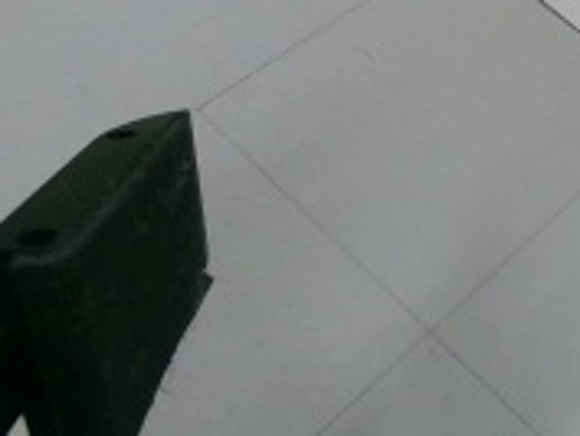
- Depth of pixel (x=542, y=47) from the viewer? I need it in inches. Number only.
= 7.9
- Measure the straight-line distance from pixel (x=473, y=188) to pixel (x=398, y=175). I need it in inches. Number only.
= 0.8
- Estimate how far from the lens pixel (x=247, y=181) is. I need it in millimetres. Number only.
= 187
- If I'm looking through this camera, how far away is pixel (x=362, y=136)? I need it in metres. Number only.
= 0.191
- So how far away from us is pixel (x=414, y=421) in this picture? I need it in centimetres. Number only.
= 14.8
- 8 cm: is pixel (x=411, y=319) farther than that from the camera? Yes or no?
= Yes.
